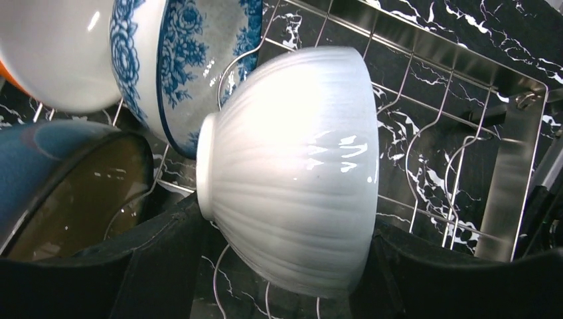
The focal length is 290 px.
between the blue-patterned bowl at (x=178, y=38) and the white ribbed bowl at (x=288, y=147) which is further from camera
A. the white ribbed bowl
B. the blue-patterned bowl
B.
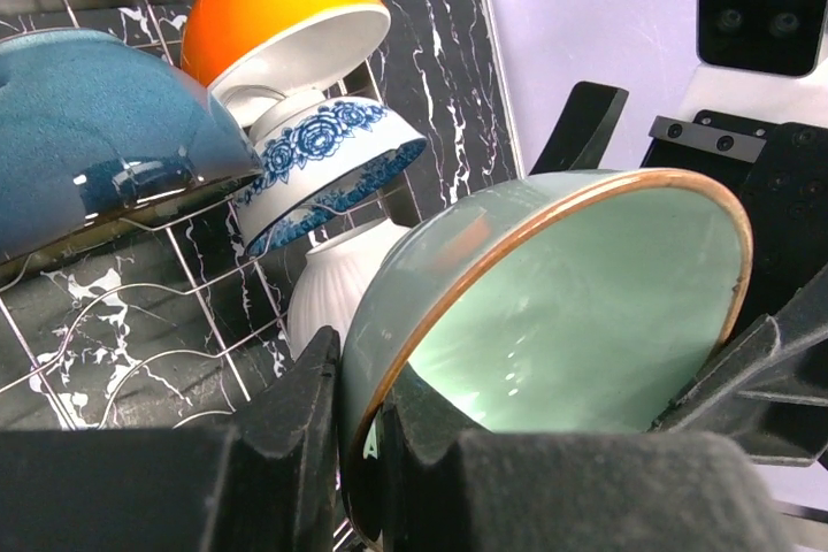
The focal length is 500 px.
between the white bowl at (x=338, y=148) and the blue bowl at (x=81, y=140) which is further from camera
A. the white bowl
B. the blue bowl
A.
